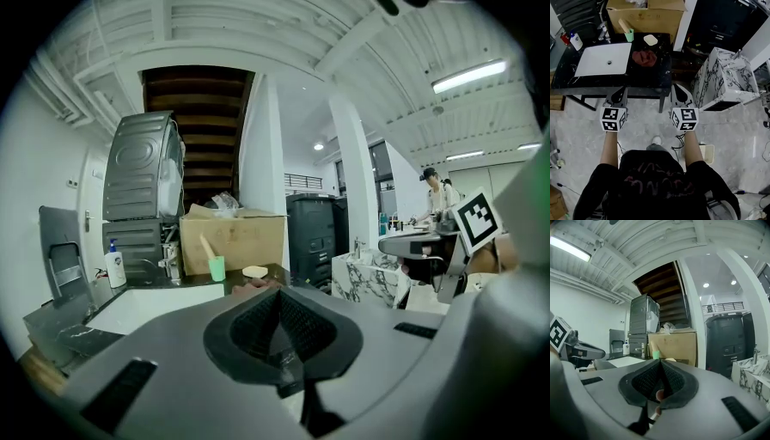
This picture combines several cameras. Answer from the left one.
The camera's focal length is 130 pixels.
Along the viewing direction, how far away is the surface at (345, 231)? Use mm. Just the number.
1489
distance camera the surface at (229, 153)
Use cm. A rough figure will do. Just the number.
193
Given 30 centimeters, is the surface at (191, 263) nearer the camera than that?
no
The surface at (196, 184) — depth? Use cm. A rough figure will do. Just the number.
212
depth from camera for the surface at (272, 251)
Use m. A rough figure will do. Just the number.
0.71
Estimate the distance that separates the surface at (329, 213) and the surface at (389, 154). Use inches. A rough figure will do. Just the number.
240
